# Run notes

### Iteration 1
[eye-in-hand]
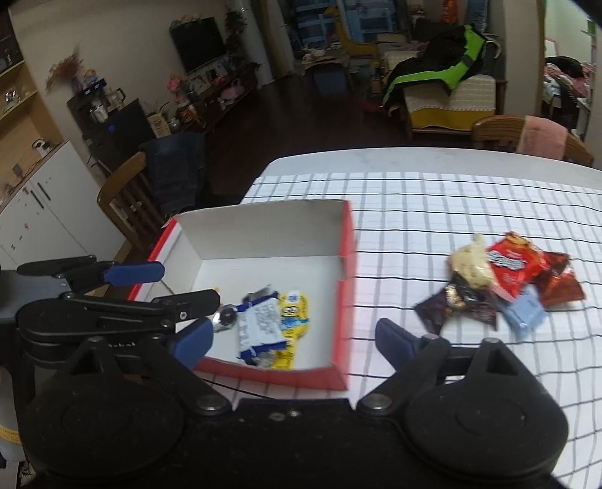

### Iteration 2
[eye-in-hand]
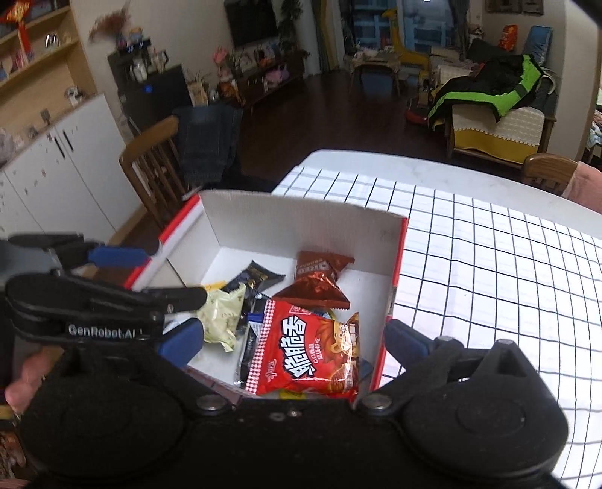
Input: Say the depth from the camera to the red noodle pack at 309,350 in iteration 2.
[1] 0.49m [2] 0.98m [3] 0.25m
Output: 3
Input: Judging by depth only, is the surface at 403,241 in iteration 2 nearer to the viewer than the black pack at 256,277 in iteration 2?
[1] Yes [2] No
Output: 1
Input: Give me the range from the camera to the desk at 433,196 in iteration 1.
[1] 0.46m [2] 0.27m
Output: 1
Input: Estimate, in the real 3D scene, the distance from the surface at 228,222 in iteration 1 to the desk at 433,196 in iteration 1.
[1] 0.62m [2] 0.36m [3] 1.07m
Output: 2
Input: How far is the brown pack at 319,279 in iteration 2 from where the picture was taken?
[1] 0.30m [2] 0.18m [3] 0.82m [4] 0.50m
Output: 1
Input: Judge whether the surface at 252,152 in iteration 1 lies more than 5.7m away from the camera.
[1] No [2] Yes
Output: 1
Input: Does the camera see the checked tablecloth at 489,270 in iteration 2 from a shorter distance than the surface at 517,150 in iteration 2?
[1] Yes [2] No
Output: 1
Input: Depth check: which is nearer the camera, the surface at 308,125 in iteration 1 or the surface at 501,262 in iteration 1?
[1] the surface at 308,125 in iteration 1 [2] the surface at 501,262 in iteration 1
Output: 2
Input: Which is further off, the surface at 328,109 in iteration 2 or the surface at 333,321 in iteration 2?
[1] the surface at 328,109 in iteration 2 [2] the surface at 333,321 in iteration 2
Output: 1
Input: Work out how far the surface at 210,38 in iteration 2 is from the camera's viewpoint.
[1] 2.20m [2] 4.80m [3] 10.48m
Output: 1
